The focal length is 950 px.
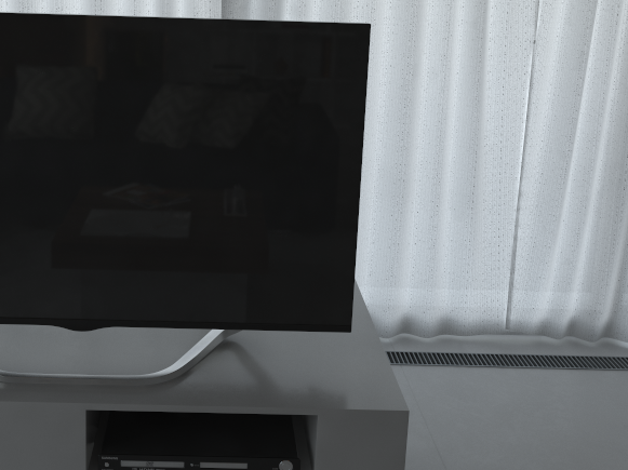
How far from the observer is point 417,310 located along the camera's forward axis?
3.68m

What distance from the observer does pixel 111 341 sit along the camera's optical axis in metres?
2.29

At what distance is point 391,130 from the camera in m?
3.46

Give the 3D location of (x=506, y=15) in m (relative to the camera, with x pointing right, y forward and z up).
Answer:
(0.67, 3.36, 0.77)

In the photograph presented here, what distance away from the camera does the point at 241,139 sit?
2.06m

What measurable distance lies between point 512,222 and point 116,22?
6.71 feet

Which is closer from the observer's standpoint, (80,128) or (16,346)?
(80,128)

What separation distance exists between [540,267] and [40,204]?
215cm

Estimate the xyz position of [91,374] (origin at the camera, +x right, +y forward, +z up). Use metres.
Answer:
(-0.49, 2.12, -0.31)

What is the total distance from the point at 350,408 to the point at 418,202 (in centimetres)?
163

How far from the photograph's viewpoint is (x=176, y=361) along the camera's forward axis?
2213 mm

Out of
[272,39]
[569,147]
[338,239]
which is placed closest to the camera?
[272,39]

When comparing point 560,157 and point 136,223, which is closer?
point 136,223

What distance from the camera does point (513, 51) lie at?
3411 mm

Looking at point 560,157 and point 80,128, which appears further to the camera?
point 560,157

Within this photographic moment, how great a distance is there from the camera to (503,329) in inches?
147

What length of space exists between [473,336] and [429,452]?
36.6 inches

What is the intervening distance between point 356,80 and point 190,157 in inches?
15.5

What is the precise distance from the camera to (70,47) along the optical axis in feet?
6.45

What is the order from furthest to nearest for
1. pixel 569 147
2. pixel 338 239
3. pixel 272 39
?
pixel 569 147
pixel 338 239
pixel 272 39

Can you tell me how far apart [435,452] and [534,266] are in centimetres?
102

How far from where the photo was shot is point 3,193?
205 cm

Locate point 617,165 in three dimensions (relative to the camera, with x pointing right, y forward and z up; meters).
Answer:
(1.10, 3.57, 0.26)
